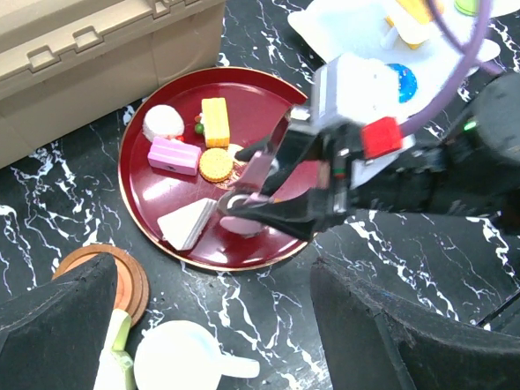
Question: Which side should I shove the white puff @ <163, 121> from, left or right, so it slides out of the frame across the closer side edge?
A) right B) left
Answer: A

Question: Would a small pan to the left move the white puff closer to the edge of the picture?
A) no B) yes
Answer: A

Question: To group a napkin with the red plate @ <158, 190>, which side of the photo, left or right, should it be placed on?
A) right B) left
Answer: B

